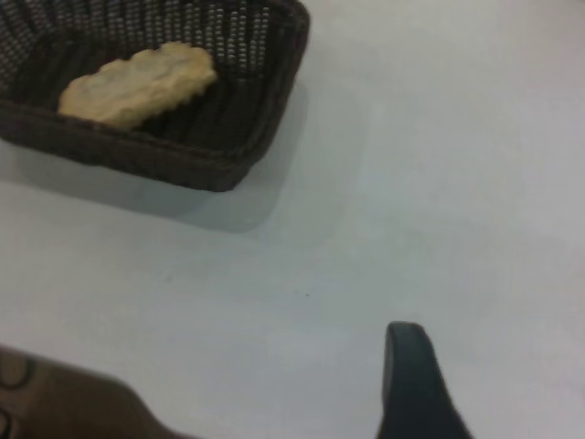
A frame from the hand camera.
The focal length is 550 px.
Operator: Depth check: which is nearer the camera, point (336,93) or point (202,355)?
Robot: Point (202,355).
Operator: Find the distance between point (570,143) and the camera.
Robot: 55.2cm.
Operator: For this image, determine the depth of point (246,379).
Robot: 42.7cm.
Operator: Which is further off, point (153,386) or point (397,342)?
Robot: Point (153,386).
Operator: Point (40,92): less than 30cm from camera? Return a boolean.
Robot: False
